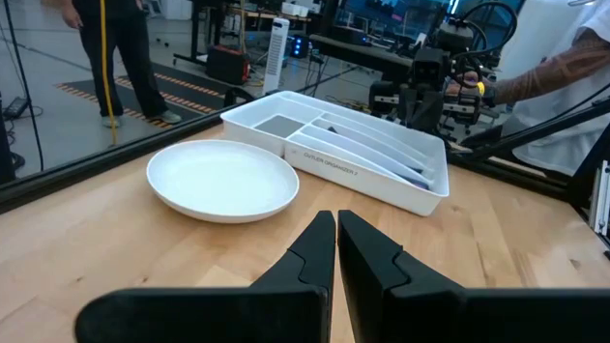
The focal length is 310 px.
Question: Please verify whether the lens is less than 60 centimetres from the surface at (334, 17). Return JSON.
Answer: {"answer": false}

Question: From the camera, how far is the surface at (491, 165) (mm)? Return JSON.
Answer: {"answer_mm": 724}

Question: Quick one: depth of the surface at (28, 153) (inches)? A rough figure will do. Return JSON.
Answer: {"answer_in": 70}

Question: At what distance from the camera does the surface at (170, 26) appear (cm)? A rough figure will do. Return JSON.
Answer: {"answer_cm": 426}

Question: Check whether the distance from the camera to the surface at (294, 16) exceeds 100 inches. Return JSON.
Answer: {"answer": true}

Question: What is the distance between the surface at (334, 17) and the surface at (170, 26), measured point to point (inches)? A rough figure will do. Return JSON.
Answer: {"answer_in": 151}

